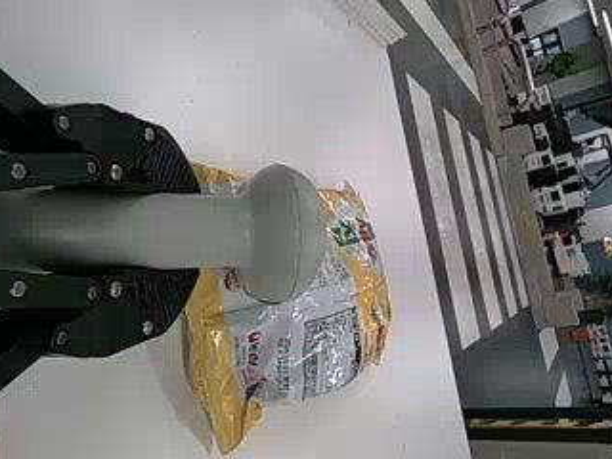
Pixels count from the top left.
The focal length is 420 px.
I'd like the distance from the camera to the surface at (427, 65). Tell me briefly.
Roughly 13 feet.
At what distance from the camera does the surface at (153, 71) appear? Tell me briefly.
That's 1 foot.
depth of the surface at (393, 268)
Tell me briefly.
Roughly 2 feet.
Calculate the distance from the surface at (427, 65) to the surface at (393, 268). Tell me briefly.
The distance is about 13 feet.
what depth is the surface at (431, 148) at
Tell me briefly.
Looks like 11 feet.
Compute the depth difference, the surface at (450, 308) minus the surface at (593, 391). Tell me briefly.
That's about -27 feet.
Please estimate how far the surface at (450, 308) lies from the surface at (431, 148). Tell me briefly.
~4 feet
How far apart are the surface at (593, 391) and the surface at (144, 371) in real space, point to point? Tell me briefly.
~47 feet
